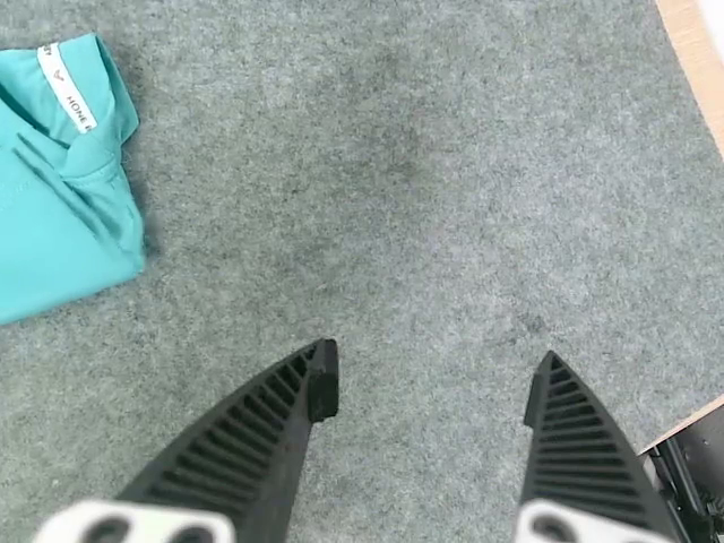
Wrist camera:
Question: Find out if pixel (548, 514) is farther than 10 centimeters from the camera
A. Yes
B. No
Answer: B.

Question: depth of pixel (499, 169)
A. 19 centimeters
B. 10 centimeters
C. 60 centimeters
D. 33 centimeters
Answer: D.

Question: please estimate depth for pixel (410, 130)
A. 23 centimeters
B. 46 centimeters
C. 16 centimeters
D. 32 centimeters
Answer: D.

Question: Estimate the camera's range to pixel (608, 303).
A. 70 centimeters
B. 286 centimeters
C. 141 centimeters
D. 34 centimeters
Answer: D.

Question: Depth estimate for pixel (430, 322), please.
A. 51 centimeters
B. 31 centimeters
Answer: B.

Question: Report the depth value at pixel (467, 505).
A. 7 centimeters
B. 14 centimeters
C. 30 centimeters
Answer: C.

